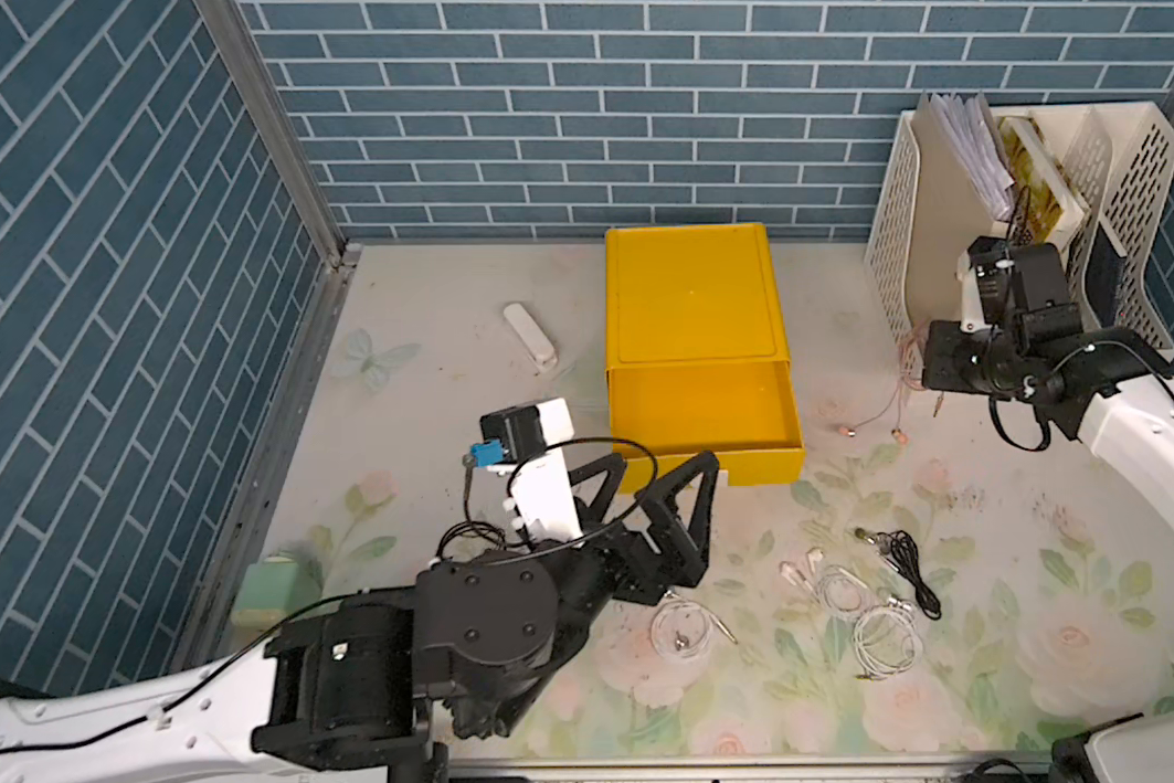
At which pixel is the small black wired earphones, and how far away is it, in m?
(898, 547), 0.922 m
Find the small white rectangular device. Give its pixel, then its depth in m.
(536, 340), 1.083 m
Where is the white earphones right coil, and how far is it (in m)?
(887, 638), 0.858 m
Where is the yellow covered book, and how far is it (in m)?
(1048, 207), 0.912 m
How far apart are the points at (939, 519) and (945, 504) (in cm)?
2.2
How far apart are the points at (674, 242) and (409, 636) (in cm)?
55.5
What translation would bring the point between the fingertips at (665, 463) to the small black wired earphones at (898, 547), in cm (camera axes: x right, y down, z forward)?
25.4, 15.5, 33.3
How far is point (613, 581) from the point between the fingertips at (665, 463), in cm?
10.4
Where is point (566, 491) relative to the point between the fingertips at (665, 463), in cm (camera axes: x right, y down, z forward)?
-5.8, 0.1, -9.4
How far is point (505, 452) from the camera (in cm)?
48.4
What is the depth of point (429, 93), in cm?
107.2
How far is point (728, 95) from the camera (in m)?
1.070
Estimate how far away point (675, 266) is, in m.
0.904
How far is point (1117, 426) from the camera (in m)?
0.539
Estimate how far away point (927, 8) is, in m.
0.986
